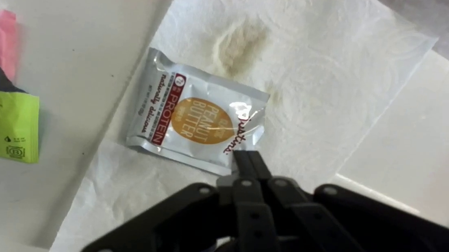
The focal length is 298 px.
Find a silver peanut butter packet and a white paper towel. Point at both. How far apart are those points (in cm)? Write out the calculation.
Silver peanut butter packet: at (199, 119), depth ≈ 21.5 cm
White paper towel: at (335, 85), depth ≈ 22.9 cm
Gap in the image plane ≈ 10.8 cm
Depth gap = 22.9 − 21.5 = 1.4 cm
Straight-line distance = √(gap in the image plane² + depth gap²) = √(10.8² + 1.4²) = 10.9 cm
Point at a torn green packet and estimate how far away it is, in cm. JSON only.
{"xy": [4, 121], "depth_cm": 19.1}
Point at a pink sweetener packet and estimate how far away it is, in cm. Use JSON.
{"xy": [4, 40], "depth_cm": 19.1}
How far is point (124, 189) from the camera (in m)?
0.234
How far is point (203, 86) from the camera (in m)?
0.209
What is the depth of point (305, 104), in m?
0.231
